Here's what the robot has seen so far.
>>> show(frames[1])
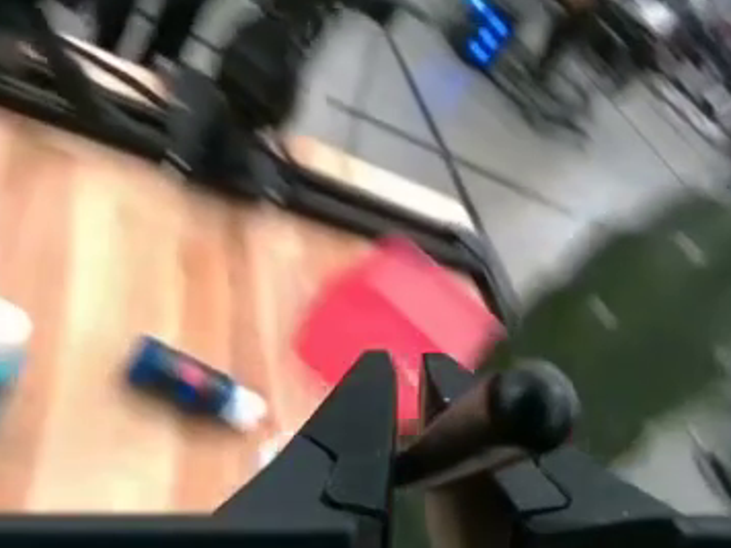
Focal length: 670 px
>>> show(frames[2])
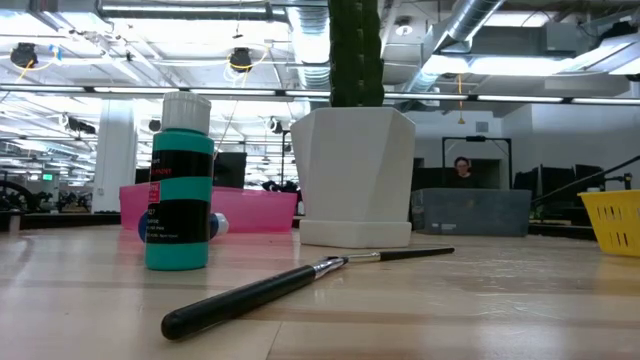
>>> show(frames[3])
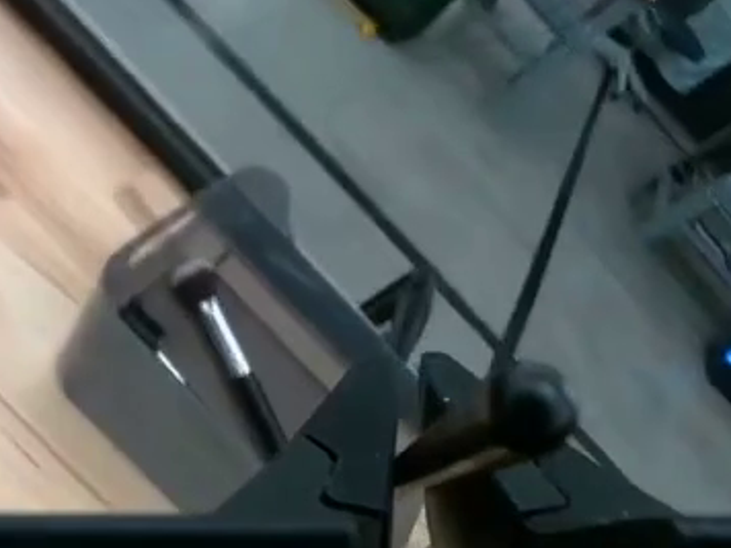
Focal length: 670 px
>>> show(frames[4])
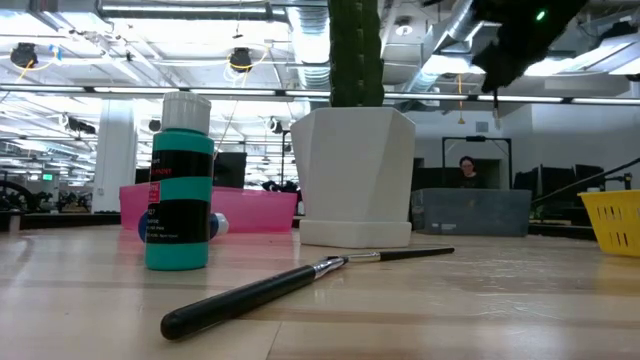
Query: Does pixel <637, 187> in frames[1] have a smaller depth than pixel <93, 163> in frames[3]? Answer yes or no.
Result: No.
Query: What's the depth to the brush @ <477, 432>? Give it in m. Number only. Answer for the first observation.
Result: 0.06
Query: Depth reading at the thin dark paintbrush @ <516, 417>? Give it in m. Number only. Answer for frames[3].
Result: 0.06
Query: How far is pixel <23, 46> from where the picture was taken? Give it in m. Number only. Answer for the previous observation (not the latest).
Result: 0.39
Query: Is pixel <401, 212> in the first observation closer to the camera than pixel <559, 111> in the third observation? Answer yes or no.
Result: Yes.
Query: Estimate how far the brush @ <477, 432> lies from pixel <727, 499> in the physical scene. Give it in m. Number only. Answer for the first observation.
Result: 3.15
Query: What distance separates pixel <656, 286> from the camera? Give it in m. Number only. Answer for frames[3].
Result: 3.39
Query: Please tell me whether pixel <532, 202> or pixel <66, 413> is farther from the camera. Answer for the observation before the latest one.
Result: pixel <532, 202>
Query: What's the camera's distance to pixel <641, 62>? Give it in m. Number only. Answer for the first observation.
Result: 5.15
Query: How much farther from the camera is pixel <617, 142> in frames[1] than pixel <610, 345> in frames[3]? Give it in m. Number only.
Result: 2.55
